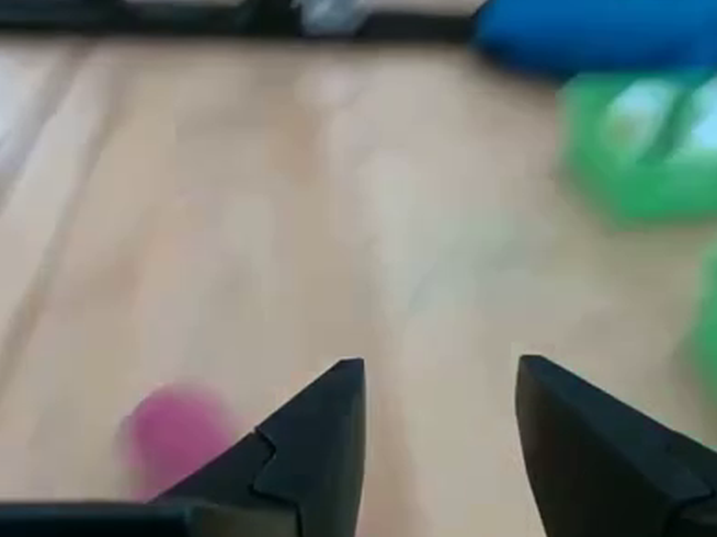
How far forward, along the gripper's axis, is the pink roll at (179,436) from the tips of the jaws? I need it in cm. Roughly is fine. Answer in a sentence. In the gripper's forward direction, the gap from the tips to the pink roll at (179,436) measures 9 centimetres.
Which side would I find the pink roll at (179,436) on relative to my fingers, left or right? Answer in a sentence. The pink roll at (179,436) is positioned to the gripper's left.
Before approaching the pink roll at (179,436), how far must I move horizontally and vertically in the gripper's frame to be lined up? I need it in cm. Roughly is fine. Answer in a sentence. The alignment correction needed for the pink roll at (179,436) in the tool frame is 9 centimetres left and 8 centimetres down.
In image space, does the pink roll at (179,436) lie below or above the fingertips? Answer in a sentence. The pink roll at (179,436) appears below the fingertips in the photo.
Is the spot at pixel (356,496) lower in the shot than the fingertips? Yes.
